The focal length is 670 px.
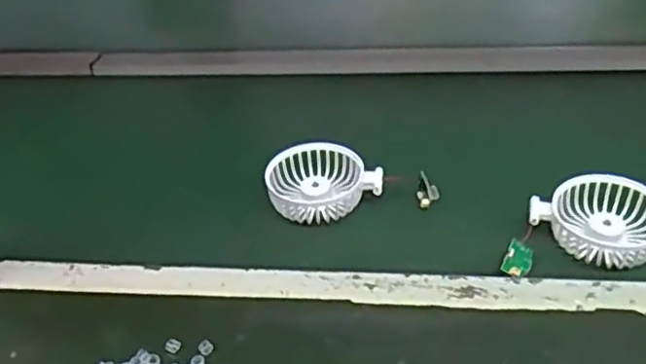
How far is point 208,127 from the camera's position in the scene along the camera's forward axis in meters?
0.92

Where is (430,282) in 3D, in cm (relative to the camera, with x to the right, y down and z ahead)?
(8.3, 7.7, 51.9)

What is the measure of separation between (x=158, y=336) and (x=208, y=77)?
0.49m

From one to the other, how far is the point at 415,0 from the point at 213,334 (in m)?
0.93

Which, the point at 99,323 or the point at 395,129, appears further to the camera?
the point at 395,129

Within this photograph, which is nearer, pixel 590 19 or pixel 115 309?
pixel 115 309

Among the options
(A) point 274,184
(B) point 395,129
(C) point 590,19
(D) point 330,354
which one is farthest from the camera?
(C) point 590,19

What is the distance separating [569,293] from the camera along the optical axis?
0.50 m

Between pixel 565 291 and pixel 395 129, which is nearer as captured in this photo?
pixel 565 291

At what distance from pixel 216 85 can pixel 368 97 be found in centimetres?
21.4

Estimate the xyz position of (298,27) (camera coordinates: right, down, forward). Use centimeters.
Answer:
(-4.7, -29.2, 127.5)

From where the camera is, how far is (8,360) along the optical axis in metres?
0.47

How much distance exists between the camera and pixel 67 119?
2.774 ft

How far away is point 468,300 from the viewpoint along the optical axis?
0.50 m

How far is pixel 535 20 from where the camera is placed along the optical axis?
1.22 m

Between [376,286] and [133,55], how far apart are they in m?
0.53

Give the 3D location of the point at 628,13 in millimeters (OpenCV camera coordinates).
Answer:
(528, -292, 1166)

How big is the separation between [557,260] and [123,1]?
94.6 centimetres

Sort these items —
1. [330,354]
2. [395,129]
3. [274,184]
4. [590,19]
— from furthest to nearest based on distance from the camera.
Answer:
[590,19] > [395,129] > [274,184] > [330,354]

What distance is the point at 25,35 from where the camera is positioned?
3.900ft

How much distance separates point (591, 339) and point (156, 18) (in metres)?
0.99

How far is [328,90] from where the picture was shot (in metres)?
0.94

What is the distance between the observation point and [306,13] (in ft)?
4.14
